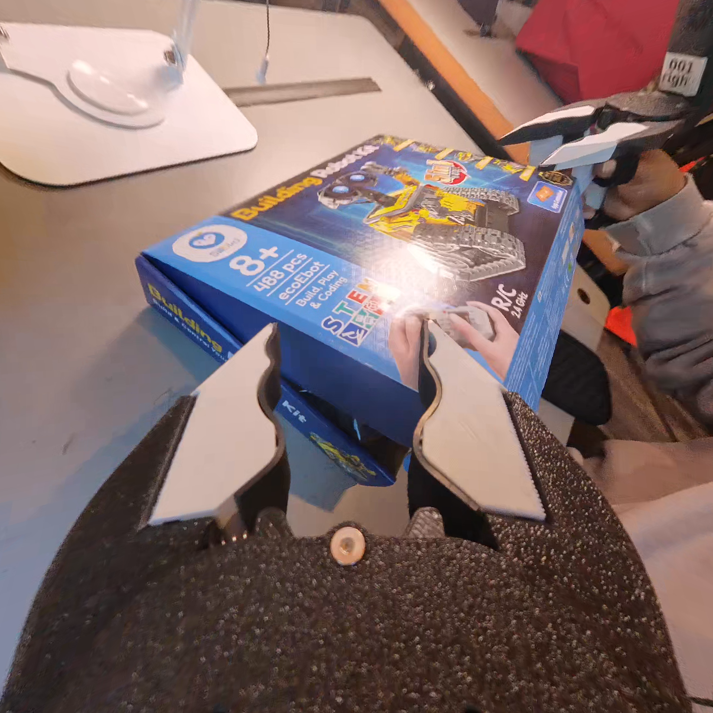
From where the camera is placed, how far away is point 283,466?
0.070 metres

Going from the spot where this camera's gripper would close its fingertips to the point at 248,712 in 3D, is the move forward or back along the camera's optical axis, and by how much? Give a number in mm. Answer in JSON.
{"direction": "back", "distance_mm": 116}

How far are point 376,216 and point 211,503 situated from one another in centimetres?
22.2

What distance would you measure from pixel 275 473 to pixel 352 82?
63.0 centimetres

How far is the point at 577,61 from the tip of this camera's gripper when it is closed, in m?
1.029

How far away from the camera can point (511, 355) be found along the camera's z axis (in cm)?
15.9

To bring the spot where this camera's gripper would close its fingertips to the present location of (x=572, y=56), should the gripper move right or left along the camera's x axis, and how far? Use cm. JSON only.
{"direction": "right", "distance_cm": 51.3}

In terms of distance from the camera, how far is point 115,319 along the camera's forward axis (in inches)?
8.68

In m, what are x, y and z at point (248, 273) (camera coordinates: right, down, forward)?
(-0.066, -0.051, 0.183)

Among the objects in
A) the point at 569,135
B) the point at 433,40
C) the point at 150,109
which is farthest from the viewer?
the point at 433,40

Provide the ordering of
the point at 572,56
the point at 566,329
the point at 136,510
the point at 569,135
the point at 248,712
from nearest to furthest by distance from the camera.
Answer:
the point at 248,712, the point at 136,510, the point at 569,135, the point at 566,329, the point at 572,56

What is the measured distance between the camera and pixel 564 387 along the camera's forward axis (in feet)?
1.319

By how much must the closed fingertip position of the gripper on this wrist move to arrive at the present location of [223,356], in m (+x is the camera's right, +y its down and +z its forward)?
(-0.096, 0.014, 0.064)

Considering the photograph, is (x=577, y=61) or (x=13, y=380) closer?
(x=13, y=380)

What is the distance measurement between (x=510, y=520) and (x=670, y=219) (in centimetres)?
47.7

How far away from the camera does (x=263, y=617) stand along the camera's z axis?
0.044 m

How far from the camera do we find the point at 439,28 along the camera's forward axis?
571 millimetres

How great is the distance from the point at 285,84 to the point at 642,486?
67.5cm

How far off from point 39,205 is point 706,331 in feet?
2.315

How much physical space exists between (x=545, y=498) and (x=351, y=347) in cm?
10.3

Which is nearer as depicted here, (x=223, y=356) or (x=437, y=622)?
(x=437, y=622)

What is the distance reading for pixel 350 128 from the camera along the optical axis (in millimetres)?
439

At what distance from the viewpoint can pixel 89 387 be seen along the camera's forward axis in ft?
0.655

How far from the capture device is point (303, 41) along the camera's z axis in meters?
0.469

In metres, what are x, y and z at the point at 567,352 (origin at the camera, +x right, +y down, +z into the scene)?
(0.308, -0.006, 0.437)

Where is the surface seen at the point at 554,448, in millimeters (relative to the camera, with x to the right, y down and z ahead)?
(50, 23, 75)

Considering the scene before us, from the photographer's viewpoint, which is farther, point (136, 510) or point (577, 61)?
point (577, 61)
